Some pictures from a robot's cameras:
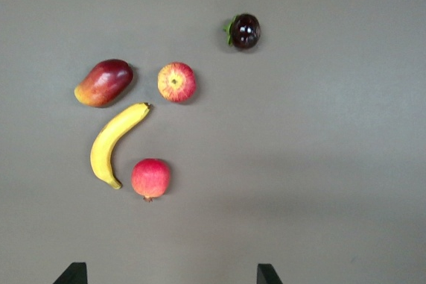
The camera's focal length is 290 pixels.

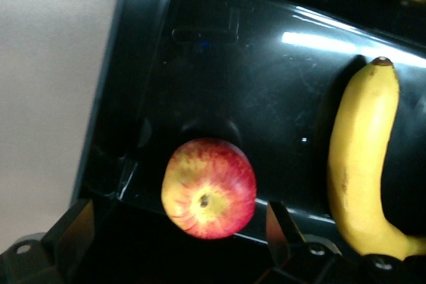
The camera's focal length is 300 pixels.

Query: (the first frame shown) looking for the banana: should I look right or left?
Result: left
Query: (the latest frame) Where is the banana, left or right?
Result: right
